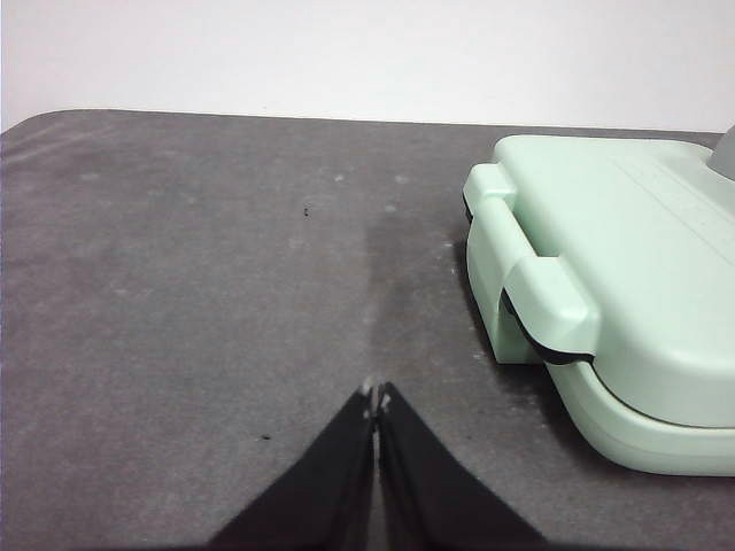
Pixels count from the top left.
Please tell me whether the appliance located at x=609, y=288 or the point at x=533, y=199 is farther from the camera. the point at x=533, y=199
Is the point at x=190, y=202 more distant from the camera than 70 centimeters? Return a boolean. false
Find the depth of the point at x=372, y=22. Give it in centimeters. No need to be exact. 64 centimeters
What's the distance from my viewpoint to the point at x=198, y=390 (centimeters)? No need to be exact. 28 centimeters
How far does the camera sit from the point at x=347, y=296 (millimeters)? 356 millimeters
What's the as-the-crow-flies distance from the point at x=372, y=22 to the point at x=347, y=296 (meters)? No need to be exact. 0.43 meters
